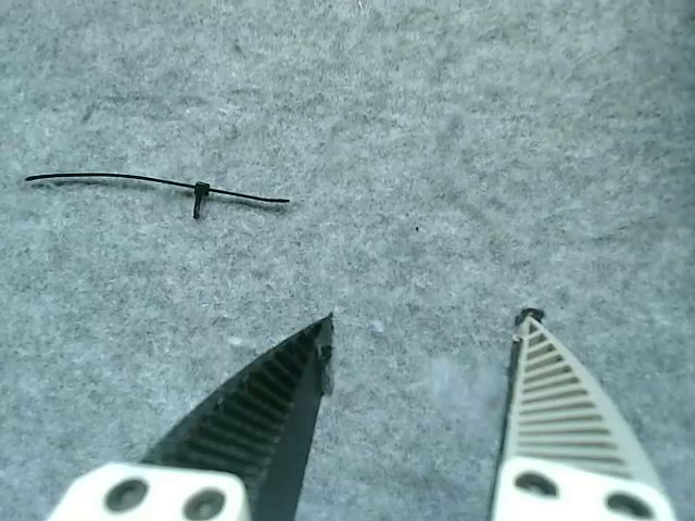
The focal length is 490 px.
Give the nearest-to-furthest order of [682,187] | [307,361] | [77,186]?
[307,361], [682,187], [77,186]

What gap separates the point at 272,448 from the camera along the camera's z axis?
8.9 centimetres

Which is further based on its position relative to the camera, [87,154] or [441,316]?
[87,154]

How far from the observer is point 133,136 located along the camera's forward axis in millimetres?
197

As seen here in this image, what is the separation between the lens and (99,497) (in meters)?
0.071

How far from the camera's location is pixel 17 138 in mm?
205

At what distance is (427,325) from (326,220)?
5.3 cm

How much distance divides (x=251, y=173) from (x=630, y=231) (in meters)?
0.136

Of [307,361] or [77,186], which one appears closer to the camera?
[307,361]

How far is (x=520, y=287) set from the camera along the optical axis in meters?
0.169

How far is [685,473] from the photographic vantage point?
15.6 centimetres

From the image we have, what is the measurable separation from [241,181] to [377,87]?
6.2 cm

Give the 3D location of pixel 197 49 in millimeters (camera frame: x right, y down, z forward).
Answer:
(-60, -84, 197)

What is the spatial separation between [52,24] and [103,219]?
9.0 centimetres

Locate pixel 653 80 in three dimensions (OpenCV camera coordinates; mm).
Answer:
(106, -62, 170)

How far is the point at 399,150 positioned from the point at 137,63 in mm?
113

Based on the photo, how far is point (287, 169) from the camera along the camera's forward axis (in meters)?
0.186

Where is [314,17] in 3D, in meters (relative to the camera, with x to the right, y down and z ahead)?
(-0.013, -0.094, 0.191)

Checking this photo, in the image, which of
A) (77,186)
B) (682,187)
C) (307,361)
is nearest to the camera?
(307,361)

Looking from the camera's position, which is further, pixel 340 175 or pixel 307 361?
pixel 340 175

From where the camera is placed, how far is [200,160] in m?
0.192

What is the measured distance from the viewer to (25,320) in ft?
0.640

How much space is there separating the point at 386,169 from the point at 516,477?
0.413 feet
